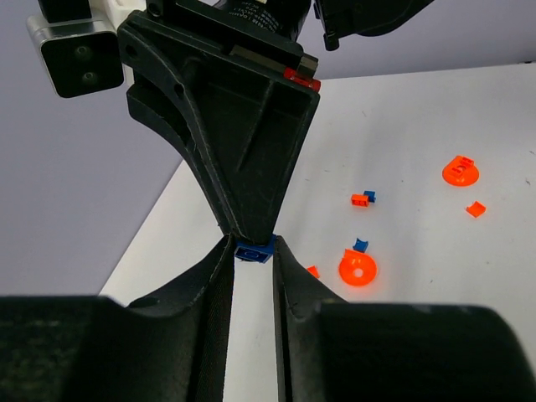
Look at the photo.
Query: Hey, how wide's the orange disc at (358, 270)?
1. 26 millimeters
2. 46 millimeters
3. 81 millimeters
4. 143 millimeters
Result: 2
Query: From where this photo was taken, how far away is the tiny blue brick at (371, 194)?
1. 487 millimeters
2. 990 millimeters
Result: 1
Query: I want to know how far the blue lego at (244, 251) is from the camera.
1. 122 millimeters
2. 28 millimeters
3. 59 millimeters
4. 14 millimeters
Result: 1
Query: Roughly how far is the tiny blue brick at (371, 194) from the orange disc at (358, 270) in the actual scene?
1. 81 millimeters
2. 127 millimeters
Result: 2
